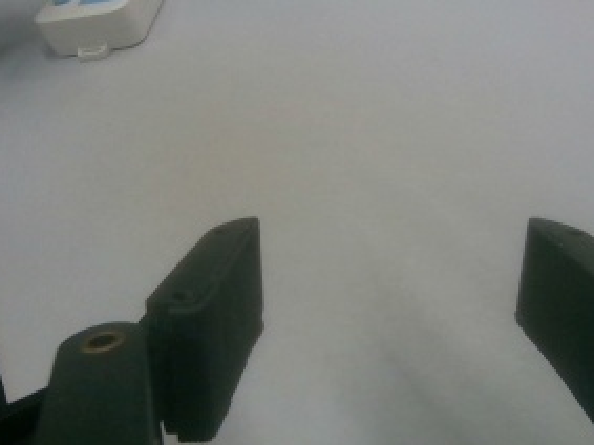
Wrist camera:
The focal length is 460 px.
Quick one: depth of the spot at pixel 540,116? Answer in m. roughly 0.221 metres
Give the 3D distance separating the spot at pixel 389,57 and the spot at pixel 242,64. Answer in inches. roughly 3.7 inches
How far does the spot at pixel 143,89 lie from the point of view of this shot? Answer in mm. roughly 305 millimetres
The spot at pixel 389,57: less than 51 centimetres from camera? yes
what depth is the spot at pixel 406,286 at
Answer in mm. roughly 182 millimetres
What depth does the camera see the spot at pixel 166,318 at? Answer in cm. roughly 7.1 centimetres
